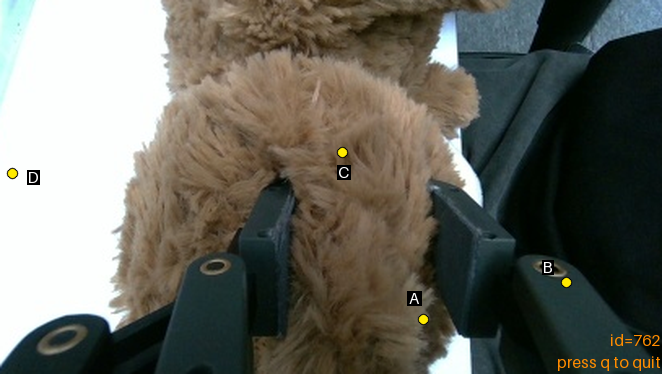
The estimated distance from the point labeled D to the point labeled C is 242 mm.
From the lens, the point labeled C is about 87 mm away.
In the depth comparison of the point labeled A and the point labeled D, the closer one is the point labeled A.
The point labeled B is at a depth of 61 mm.
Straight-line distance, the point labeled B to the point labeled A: 28 mm.
